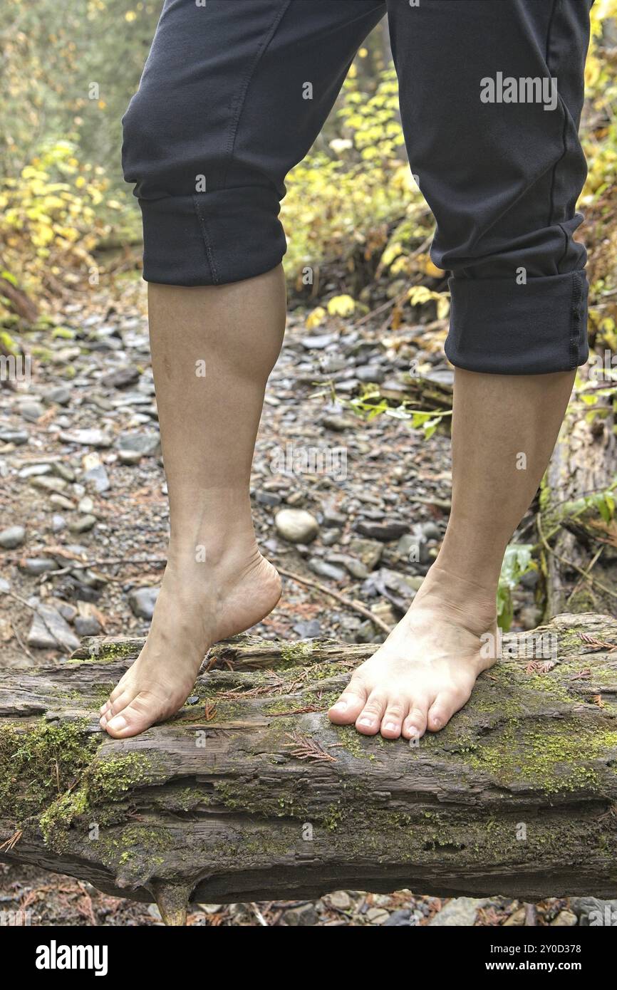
(1) Depth reading at the pant cuff near [212, 236] in cm? Digits only.
Solution: 115.8
(2) Depth reading at point [127, 775] in cm? Digits only.
Solution: 116.8
(3) Depth reading at point [218, 543] in cm? Digits only.
Solution: 126.6
(4) Depth reading at point [196, 834] in cm? Digits only.
Solution: 115.5
